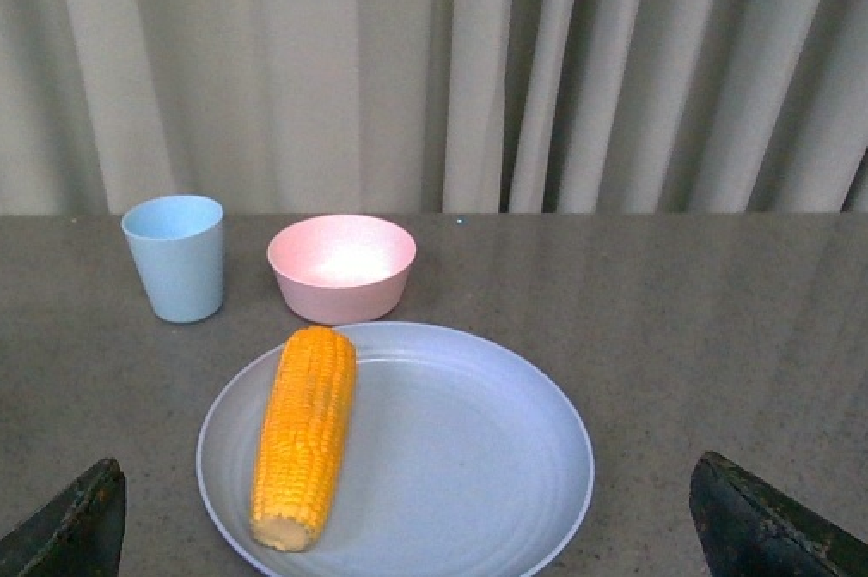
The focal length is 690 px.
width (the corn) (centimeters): 4.6
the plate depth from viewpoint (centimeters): 39.6
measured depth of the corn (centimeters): 38.0
